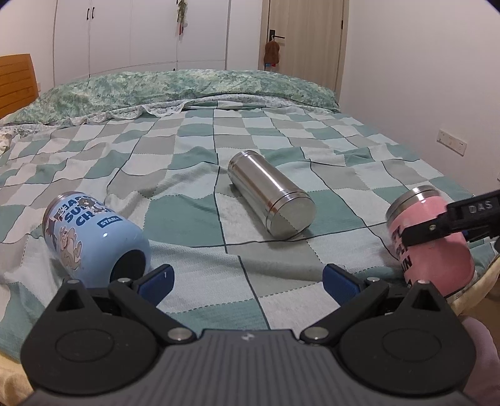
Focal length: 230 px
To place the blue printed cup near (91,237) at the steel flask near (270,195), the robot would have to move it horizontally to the right in the image.
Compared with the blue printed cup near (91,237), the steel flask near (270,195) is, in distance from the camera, farther.
